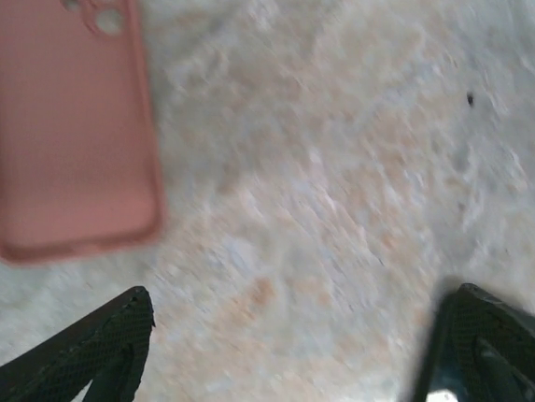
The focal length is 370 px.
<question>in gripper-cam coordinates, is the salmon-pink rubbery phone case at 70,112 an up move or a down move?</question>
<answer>Should be up.</answer>
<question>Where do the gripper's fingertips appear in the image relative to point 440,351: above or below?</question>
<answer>The gripper's fingertips appear above point 440,351 in the image.</answer>
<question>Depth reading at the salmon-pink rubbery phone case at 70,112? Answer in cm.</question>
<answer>Looks like 17.9 centimeters.</answer>
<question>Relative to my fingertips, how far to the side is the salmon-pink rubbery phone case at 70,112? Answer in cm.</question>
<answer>For the salmon-pink rubbery phone case at 70,112: 11.4 centimeters left.</answer>
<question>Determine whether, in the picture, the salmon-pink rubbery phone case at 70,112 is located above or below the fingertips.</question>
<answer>In the picture, the salmon-pink rubbery phone case at 70,112 is above the fingertips.</answer>
